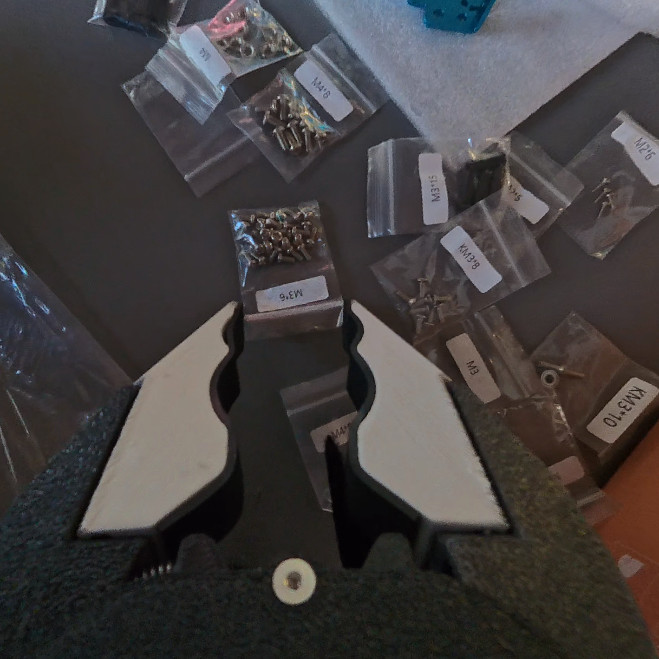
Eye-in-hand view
Q: How far does the camera sit from point (98, 163), in cm? Just the number.
A: 15.8
Q: Tell me the distance from the viewpoint to point (342, 81). Report lengths in cm. Just the number.
A: 17.2
Q: Estimate the true distance between point (511, 276) and point (208, 88). Report lengths in cm. Just the number.
A: 15.1
Q: closer one? point (364, 354) / point (511, 276)
A: point (364, 354)
Q: Checking: how far is point (481, 37) from my camera right now, in cm? Just the number.
A: 17.7
Q: Between point (98, 163) and point (388, 344), how far is it, in cm? Just the number.
A: 14.9
Q: Could you estimate how far point (388, 344) is from the camera, in cm? Just the number.
A: 10.9
Q: Looking at this photo, what's the depth of point (208, 88), in cm? Just the number.
A: 15.7
